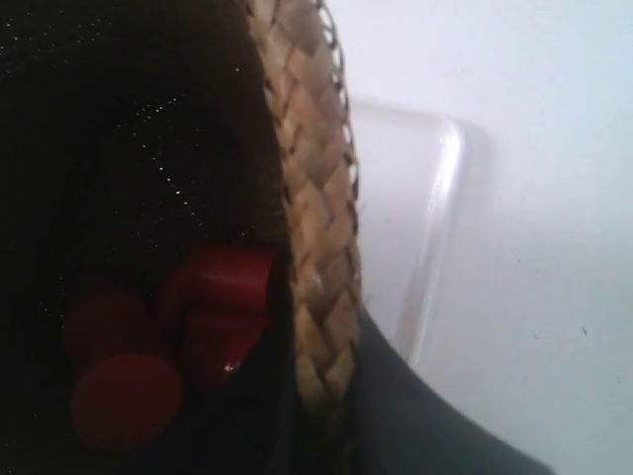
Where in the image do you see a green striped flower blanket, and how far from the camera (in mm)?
There isn't a green striped flower blanket in this view.
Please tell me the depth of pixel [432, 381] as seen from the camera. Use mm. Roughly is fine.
The camera is separated from pixel [432, 381] by 341 millimeters.
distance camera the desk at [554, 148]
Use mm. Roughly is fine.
From the viewpoint of this photo, the desk at [554, 148] is 402 millimeters away.
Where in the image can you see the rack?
I can't spot any rack.
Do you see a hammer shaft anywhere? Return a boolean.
False
